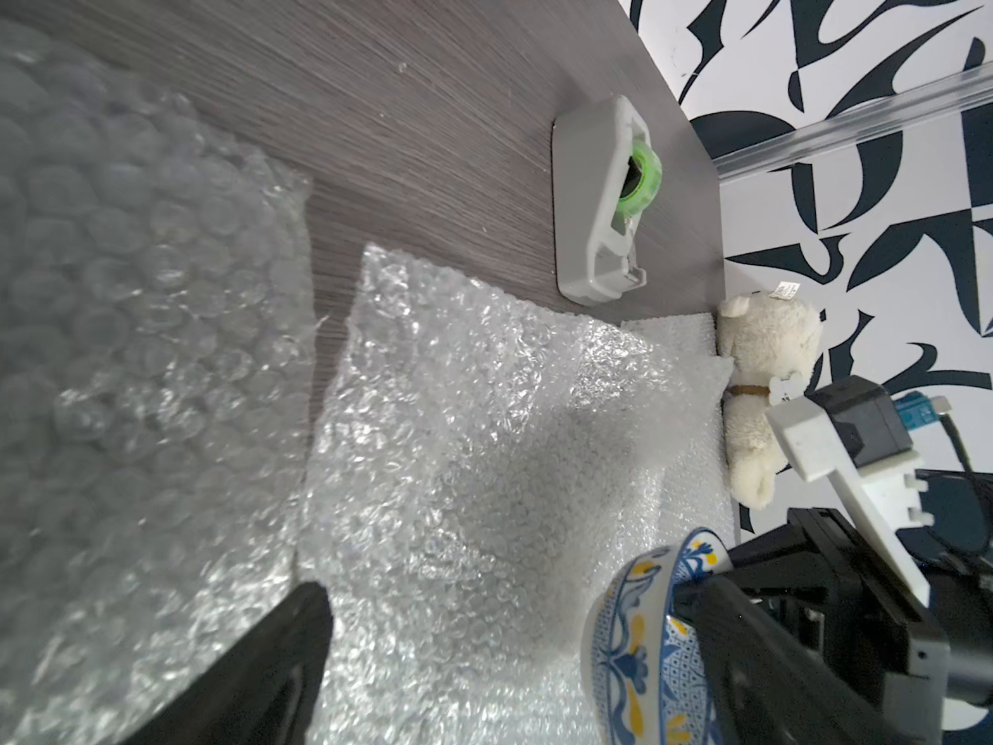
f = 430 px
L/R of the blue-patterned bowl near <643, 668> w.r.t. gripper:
Right.
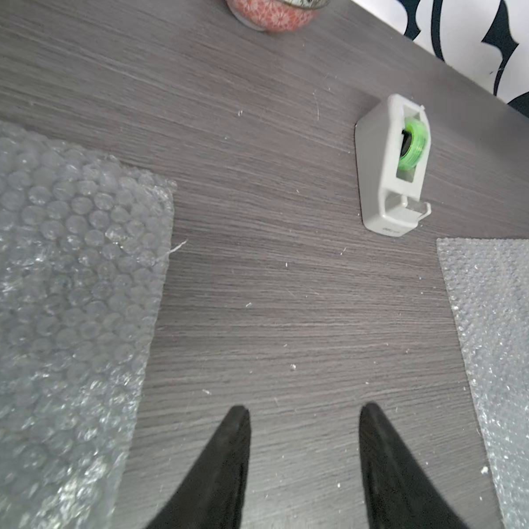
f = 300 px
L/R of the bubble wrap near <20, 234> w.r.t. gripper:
Left.
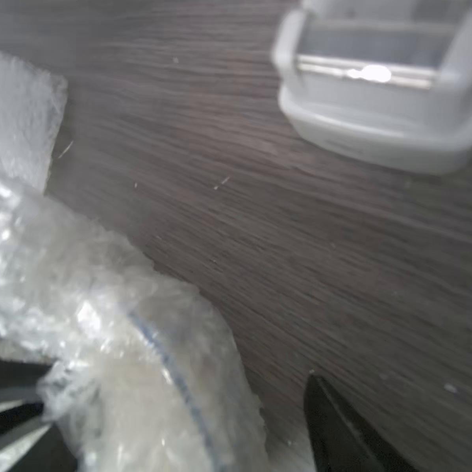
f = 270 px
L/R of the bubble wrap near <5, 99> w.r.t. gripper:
Left.
